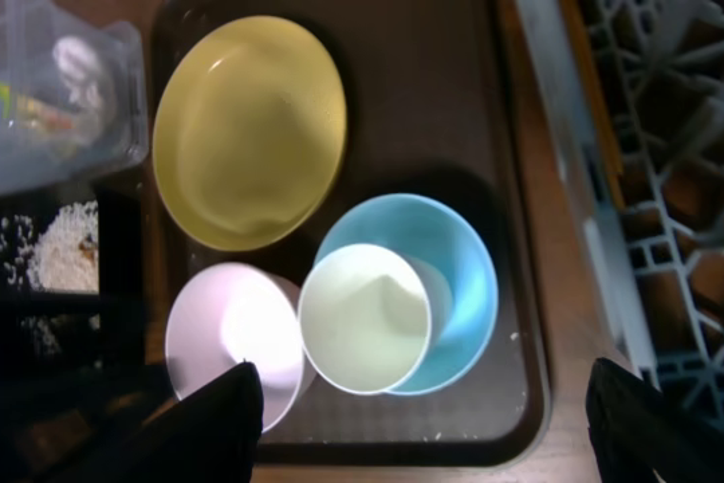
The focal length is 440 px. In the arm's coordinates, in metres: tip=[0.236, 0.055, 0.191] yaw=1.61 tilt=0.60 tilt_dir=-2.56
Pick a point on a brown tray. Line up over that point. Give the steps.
Brown tray: at (412, 48)
Where the gripper would land: (519, 315)
Gap right in the image ≈ -0.074 m
Gap up in the image ≈ 0.189 m
Image right, in the arm's axes = (cos(yaw), sin(yaw)) = (cos(1.61), sin(1.61)) = (-0.039, 0.999)
Image up, in the arm's axes = (-sin(yaw), cos(yaw)) = (-0.999, -0.039)
Move = gap right · image right + gap up · image up = -0.074 · (-0.039, 0.999) + 0.189 · (-0.999, -0.039) = (-0.186, -0.081) m
Goal = tip + move = (0.236, 0.055) + (-0.186, -0.081) = (0.050, -0.026) m
Length of the move = √((-0.186)² + (-0.081)²) = 0.203 m
Lined up to begin with (within 0.02 m)? 0.203 ≥ 0.02, so no
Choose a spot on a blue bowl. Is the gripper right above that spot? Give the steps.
Blue bowl: at (406, 223)
Where the gripper would land: (519, 315)
Gap right in the image ≈ -0.071 m
Gap up in the image ≈ 0.060 m
Image right, in the arm's axes = (cos(yaw), sin(yaw)) = (cos(1.61), sin(1.61)) = (-0.039, 0.999)
Image up, in the arm's axes = (-sin(yaw), cos(yaw)) = (-0.999, -0.039)
Move = gap right · image right + gap up · image up = -0.071 · (-0.039, 0.999) + 0.060 · (-0.999, -0.039) = (-0.057, -0.073) m
Goal = tip + move = (0.236, 0.055) + (-0.057, -0.073) = (0.179, -0.018) m
Length of the move = √((-0.057)² + (-0.073)²) = 0.093 m
Lined up (within 0.02 m)? 0.093 ≥ 0.02, so no
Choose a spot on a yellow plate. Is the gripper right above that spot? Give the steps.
Yellow plate: at (251, 121)
Where the gripper would land: (519, 315)
Gap right in the image ≈ -0.213 m
Gap up in the image ≈ 0.150 m
Image right, in the arm's axes = (cos(yaw), sin(yaw)) = (cos(1.61), sin(1.61)) = (-0.039, 0.999)
Image up, in the arm's axes = (-sin(yaw), cos(yaw)) = (-0.999, -0.039)
Move = gap right · image right + gap up · image up = -0.213 · (-0.039, 0.999) + 0.150 · (-0.999, -0.039) = (-0.142, -0.219) m
Goal = tip + move = (0.236, 0.055) + (-0.142, -0.219) = (0.094, -0.164) m
Length of the move = √((-0.142)² + (-0.219)²) = 0.261 m
Lined up (within 0.02 m)? 0.261 ≥ 0.02, so no
